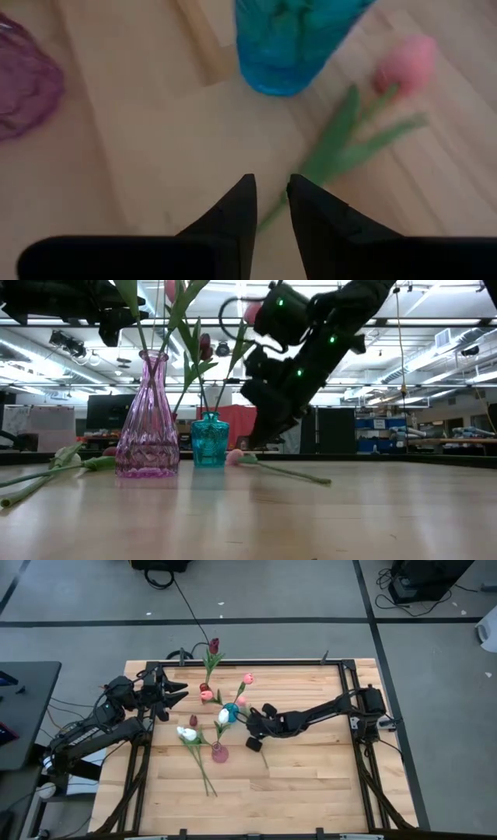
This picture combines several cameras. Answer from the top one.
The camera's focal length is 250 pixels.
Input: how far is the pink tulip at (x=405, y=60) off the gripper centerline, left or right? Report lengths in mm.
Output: right by 100 mm
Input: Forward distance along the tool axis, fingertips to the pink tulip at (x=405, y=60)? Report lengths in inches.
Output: 3.7 in
